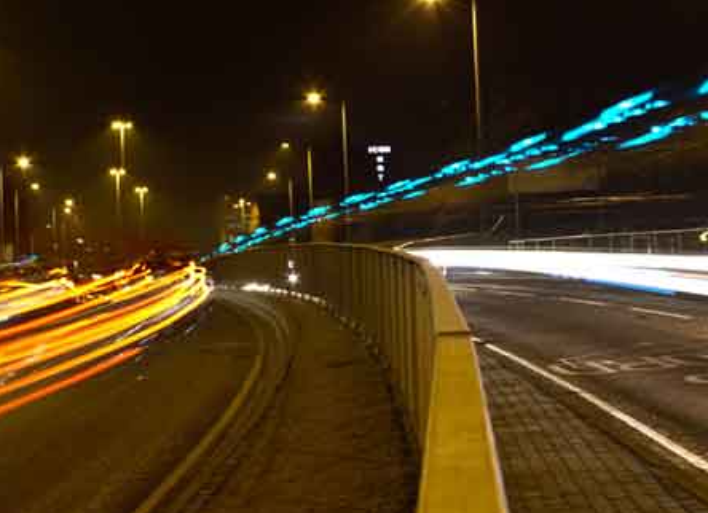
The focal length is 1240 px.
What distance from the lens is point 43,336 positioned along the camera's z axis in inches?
895

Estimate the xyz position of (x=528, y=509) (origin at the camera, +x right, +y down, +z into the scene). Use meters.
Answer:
(1.05, 1.52, 7.53)

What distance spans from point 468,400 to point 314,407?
27.6ft

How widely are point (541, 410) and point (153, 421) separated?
3.97 meters

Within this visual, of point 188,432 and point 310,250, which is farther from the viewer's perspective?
point 310,250

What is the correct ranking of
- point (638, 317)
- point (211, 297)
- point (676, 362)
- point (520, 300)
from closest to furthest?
point (676, 362) < point (638, 317) < point (520, 300) < point (211, 297)

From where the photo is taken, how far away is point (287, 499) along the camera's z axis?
831 centimetres

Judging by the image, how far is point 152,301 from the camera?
31.4 m

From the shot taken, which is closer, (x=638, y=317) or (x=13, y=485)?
(x=13, y=485)

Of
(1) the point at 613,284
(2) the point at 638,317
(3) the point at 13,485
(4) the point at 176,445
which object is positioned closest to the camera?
(3) the point at 13,485

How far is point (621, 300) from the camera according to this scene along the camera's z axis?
26.7m

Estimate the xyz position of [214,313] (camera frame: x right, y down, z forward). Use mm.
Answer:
(-3640, 1468, 33026)

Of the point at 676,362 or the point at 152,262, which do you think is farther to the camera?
the point at 152,262

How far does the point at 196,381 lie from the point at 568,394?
5758 millimetres

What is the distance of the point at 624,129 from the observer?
6558 cm

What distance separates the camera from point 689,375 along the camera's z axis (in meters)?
13.7

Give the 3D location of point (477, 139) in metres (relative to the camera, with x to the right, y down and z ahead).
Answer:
(3.27, -3.10, 32.70)

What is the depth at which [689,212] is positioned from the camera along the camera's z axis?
200ft

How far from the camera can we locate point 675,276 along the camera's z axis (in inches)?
986

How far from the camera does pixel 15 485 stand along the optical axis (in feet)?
31.1

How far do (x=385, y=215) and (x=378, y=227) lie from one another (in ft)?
4.01

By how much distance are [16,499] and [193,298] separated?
95.1 feet

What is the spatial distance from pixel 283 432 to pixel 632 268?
20.6 meters
